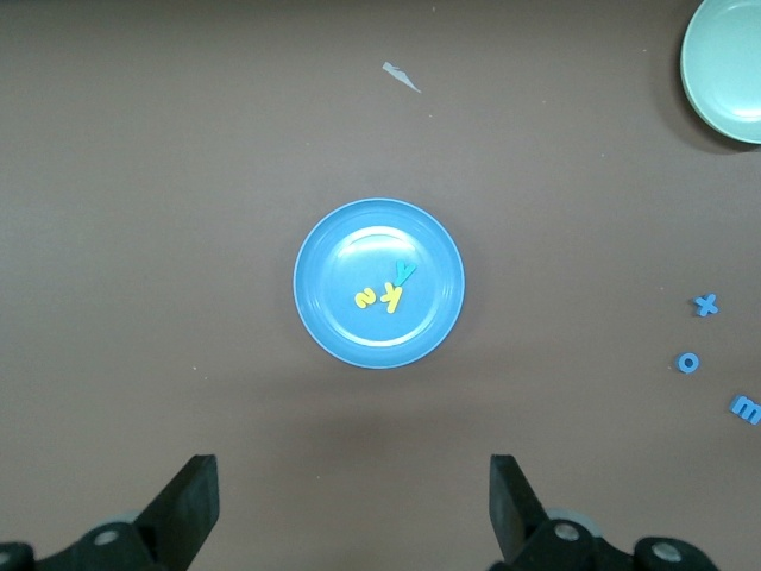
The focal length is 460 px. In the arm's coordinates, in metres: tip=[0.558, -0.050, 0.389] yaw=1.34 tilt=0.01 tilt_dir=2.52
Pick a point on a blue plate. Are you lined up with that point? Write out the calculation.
Blue plate: pixel (378, 274)
Spot straight below the gripper: (375, 316)
Gap right in the picture ≈ 0.005 m
Gap up in the picture ≈ 0.050 m
Picture right, in the arm's axes = (cos(yaw), sin(yaw)) = (cos(1.34), sin(1.34)) = (0.229, 0.973)
Picture up, in the arm's axes = (-sin(yaw), cos(yaw)) = (-0.973, 0.229)
Move = gap right · picture right + gap up · picture up = 0.005 · (0.229, 0.973) + 0.050 · (-0.973, 0.229) = (-0.048, 0.016) m
New position = tip + move = (0.558, -0.050) + (-0.048, 0.016) = (0.510, -0.034) m
Distance to move = √((-0.048)² + 0.016²) = 0.051 m
Lined up (within 0.02 m)? 0.051 ≥ 0.02, so no
